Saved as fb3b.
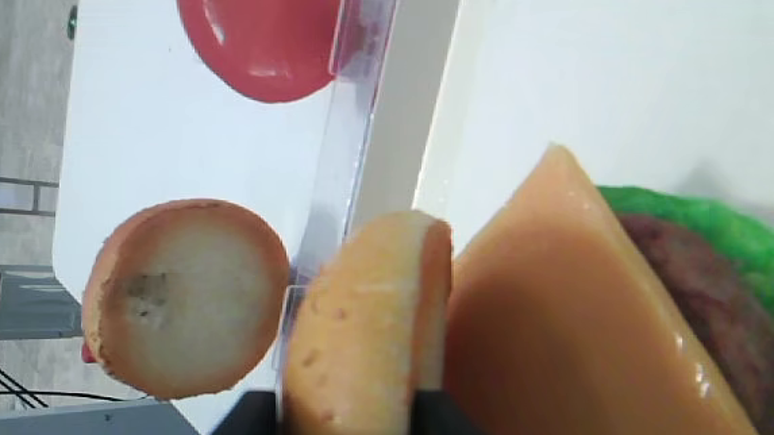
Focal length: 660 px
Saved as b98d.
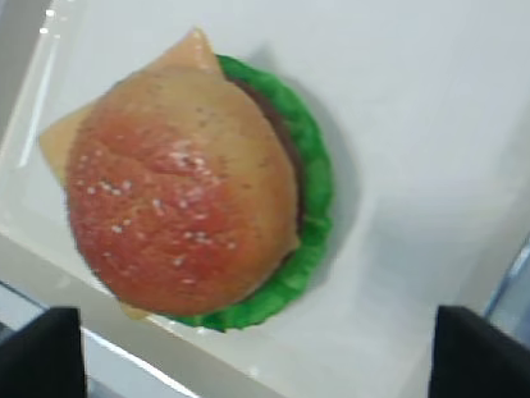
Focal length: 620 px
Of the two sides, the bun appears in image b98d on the left.
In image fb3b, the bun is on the left.
